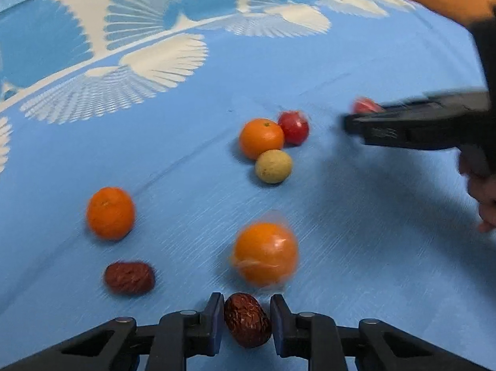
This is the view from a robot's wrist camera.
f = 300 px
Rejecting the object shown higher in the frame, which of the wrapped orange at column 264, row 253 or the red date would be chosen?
the red date
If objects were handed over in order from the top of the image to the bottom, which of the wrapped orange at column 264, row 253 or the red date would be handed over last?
the red date
